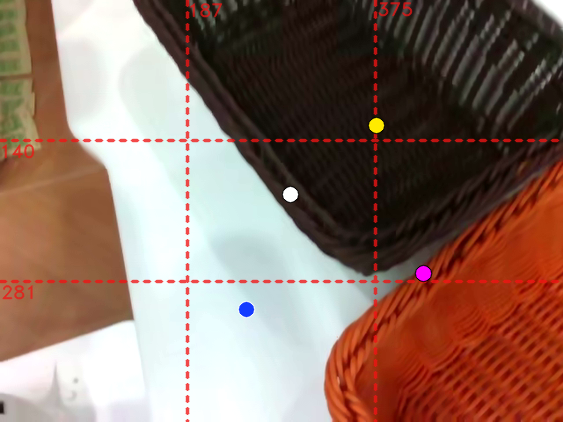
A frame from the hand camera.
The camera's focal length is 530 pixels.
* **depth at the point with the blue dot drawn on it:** 0.351 m
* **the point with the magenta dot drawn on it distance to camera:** 0.258 m
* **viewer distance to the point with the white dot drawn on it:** 0.291 m
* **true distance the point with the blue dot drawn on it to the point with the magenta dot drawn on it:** 0.136 m
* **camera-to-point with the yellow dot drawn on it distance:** 0.406 m
